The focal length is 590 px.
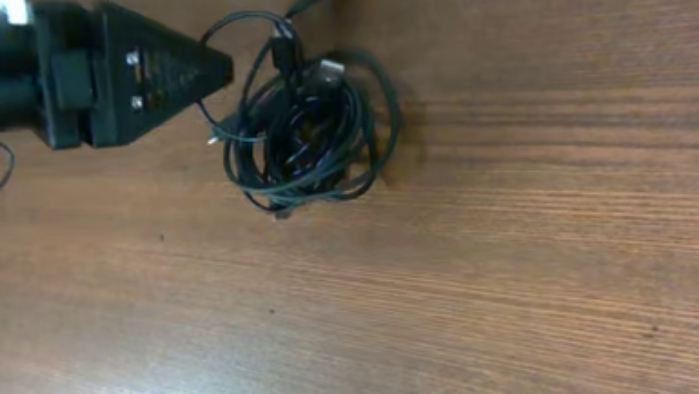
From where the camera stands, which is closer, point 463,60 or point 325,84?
point 463,60

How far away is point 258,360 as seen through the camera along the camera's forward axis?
0.354 meters

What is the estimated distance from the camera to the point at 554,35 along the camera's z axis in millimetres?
296

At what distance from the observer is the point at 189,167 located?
41.8 centimetres

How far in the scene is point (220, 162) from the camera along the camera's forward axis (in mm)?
402

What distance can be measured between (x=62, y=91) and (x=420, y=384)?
0.219 meters

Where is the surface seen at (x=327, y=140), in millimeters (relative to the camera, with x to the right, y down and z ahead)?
(-13, -32, 337)

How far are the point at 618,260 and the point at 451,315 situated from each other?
82 millimetres

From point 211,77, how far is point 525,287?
0.193 meters

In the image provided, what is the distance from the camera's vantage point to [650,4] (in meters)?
0.274

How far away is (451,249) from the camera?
11.91 inches

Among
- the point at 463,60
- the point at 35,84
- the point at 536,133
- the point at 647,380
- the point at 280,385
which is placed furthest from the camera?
the point at 280,385

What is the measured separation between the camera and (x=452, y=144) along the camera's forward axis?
313 mm

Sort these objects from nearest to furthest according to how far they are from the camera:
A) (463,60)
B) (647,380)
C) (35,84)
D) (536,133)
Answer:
(647,380) → (35,84) → (536,133) → (463,60)

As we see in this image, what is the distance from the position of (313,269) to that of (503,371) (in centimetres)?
12.3

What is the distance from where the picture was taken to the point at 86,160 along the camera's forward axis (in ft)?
1.600

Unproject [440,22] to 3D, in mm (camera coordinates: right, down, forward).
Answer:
(50, -96, 331)

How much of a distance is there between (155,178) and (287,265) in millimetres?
144

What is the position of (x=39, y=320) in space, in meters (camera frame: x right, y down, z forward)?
(-0.261, 0.104, 0.484)

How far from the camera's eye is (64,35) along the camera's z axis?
0.837 feet

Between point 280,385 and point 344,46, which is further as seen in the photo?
point 344,46

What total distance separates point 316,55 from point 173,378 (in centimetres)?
23.3

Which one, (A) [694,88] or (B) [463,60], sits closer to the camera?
(A) [694,88]
